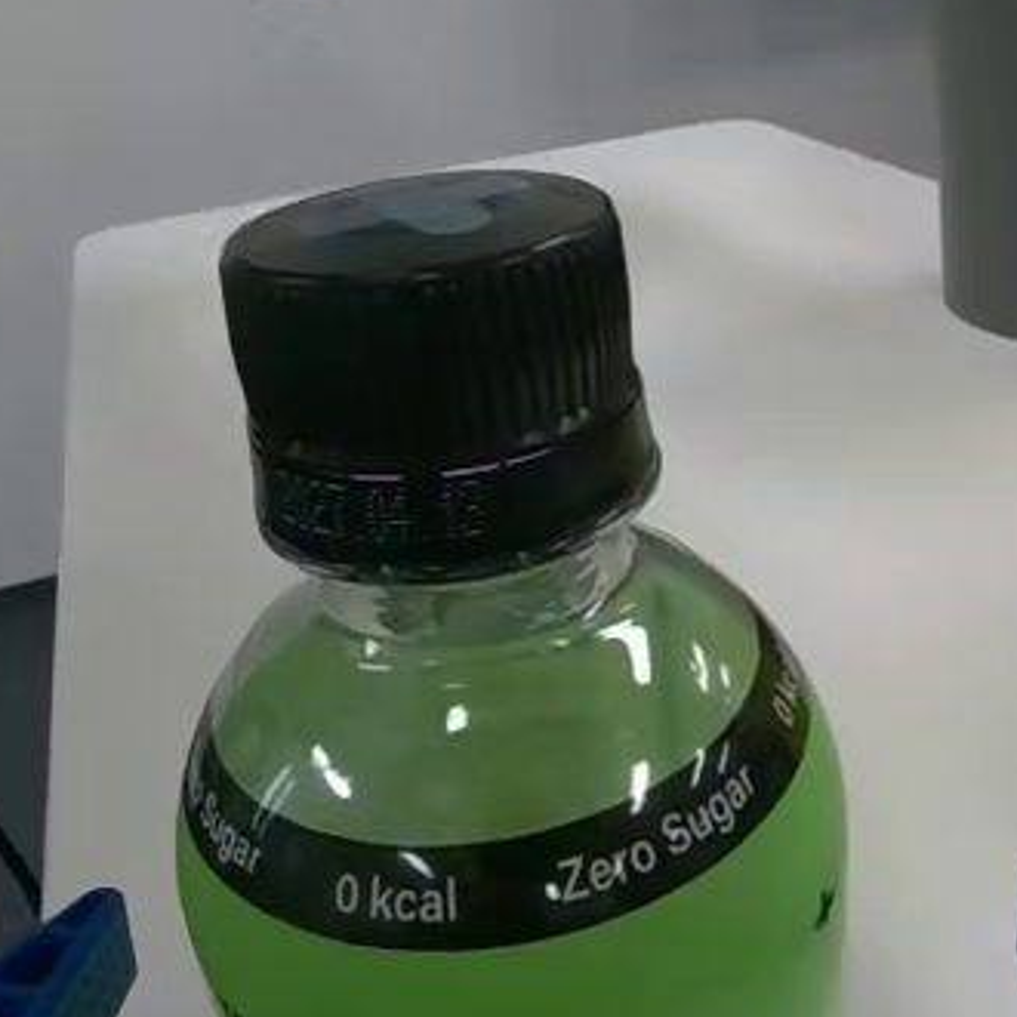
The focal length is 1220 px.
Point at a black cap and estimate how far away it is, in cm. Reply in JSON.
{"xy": [426, 377], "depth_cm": 8.1}
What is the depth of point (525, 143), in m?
1.891
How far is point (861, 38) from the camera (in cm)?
202.7
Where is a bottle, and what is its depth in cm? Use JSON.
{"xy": [516, 892], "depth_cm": 8.8}
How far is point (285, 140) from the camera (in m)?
1.753
